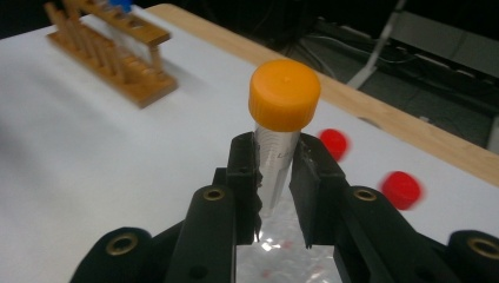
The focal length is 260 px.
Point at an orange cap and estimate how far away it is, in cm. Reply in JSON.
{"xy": [285, 85], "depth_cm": 6.1}
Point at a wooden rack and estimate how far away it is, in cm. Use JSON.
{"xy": [138, 77], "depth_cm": 36.4}
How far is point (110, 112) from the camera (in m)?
0.333
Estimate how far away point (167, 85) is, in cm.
35.9
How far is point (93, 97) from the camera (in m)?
0.349
